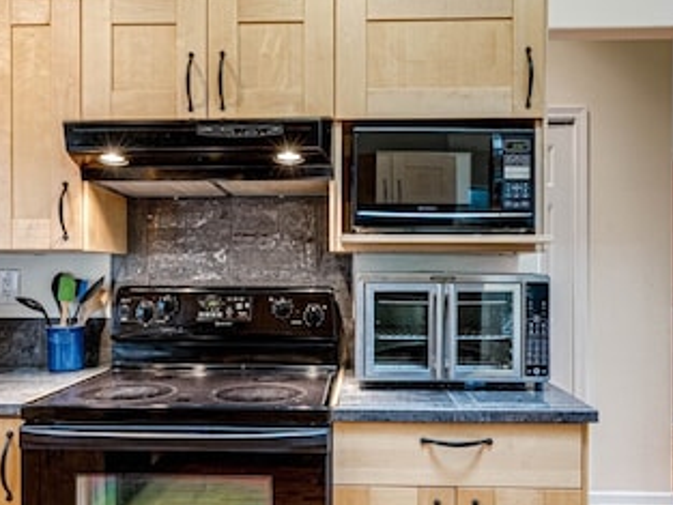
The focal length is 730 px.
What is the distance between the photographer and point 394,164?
80.8 inches

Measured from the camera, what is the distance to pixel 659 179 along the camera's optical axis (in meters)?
3.98

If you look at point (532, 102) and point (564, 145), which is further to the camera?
point (564, 145)

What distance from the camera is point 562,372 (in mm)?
3915

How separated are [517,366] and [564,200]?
212 centimetres

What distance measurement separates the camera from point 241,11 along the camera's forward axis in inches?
83.0

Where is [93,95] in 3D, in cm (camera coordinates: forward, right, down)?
(208, -70, -45)

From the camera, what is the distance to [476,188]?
2048mm

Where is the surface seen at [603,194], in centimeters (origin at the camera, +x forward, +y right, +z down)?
(398, 138, -29)

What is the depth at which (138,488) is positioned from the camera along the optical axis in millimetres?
1628

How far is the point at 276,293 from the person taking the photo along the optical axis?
229 cm

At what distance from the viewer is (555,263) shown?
156 inches

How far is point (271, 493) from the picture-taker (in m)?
1.63

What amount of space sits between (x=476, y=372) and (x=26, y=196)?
1.38 meters

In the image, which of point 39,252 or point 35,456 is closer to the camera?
point 35,456

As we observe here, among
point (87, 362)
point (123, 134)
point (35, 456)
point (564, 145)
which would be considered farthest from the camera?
point (564, 145)

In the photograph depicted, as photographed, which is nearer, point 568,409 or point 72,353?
point 568,409

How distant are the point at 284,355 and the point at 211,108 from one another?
78 centimetres

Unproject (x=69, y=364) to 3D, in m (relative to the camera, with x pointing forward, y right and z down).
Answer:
(2.24, -0.85, 0.36)

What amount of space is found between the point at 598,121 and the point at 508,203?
85.9 inches

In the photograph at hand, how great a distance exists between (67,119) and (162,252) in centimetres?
54

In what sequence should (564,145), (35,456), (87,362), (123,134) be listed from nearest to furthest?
(35,456) < (123,134) < (87,362) < (564,145)

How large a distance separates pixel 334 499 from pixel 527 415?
1.66ft
